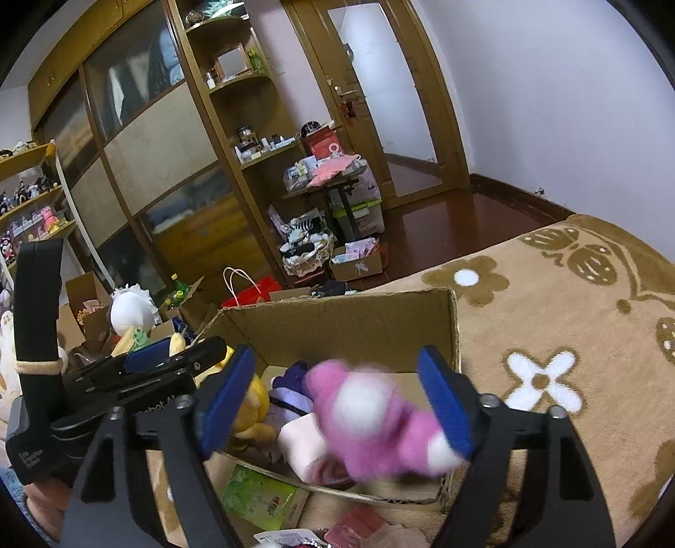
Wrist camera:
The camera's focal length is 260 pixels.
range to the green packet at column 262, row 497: 6.1 in
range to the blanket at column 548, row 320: 8.2 in
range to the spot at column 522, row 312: 9.3 in
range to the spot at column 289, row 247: 49.1 in
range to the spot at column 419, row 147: 65.8 in
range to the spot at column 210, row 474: 8.2 in
